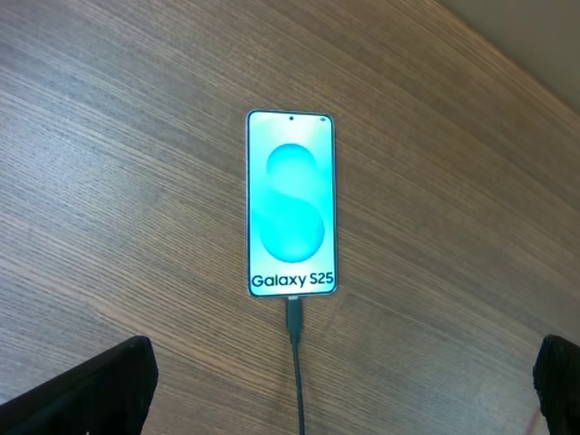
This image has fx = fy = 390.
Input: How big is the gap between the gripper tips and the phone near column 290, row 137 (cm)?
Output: It measures 25 cm.
